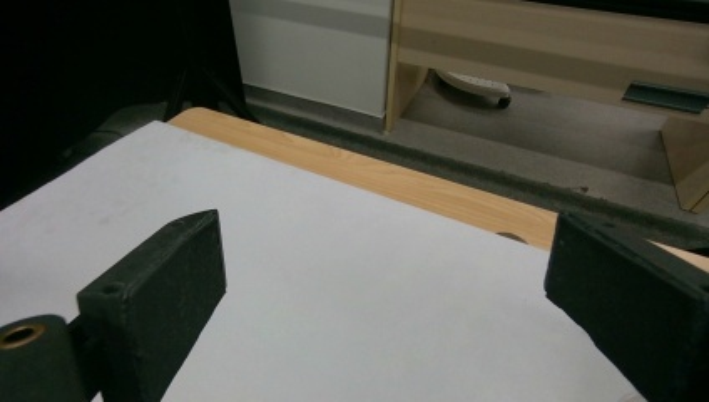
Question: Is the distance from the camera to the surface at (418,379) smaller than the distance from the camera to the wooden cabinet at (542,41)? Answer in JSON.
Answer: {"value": true}

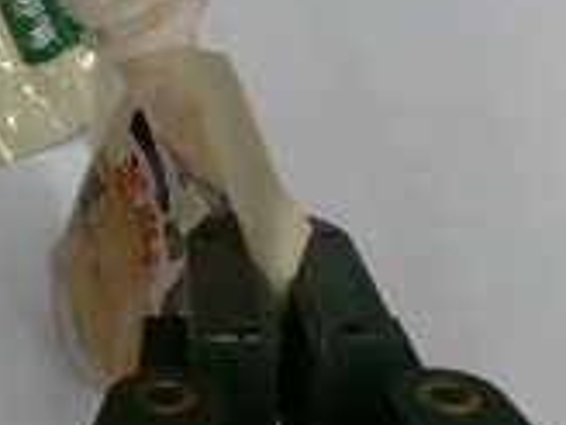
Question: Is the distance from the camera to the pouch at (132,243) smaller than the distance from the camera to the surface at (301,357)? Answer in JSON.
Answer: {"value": false}

